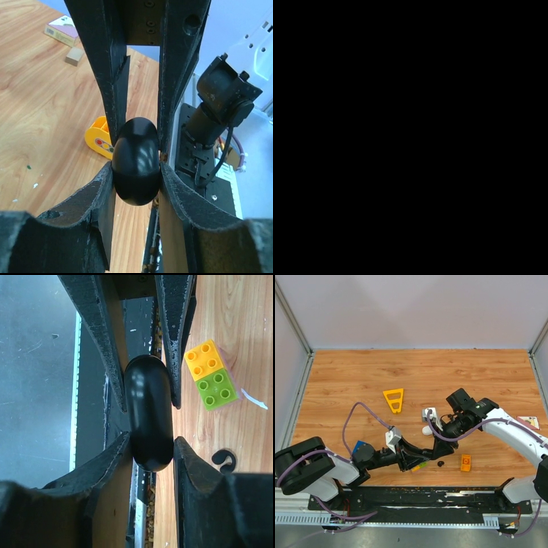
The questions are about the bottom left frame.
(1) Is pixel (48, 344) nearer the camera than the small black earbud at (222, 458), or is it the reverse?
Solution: The small black earbud at (222, 458)
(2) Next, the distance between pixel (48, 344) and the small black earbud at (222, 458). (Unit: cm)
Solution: Around 31.7 cm
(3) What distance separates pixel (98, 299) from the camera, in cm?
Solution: Around 11.5 cm
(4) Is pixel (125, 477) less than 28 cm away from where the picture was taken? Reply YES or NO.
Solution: YES
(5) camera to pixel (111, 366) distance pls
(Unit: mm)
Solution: Around 130 mm
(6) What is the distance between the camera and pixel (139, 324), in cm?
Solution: Around 31.6 cm
